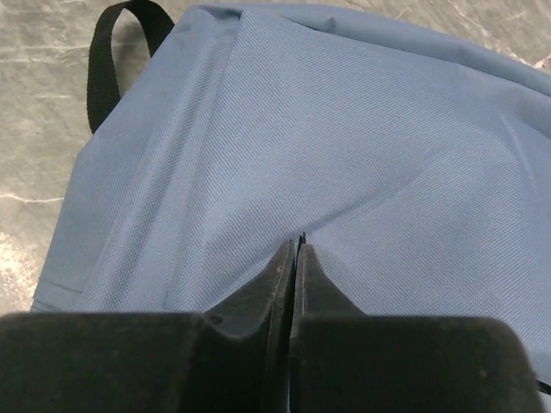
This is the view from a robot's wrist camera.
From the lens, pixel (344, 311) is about 79 millimeters away.
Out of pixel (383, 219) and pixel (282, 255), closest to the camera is pixel (282, 255).
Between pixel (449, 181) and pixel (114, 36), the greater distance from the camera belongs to pixel (114, 36).
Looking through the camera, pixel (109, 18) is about 245 millimeters away.
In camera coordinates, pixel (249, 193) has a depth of 159 millimeters.
